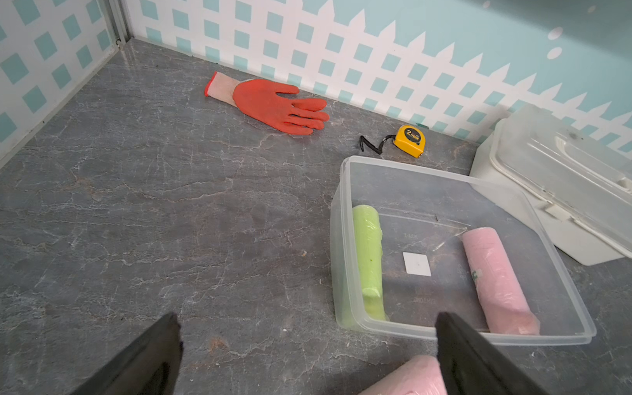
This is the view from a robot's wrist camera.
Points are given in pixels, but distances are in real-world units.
**Give me the direct distance from pixel (8, 309) to pixel (92, 194). Reply in plain English.**
It's about 12.9 cm.

**Give me the direct distance from pixel (391, 255) to pixel (596, 350). Reply in plain English.**
It's about 33.5 cm.

**Give me the direct distance from pixel (355, 136) to pixel (464, 391). Reply in plain English.**
It's about 46.4 cm.

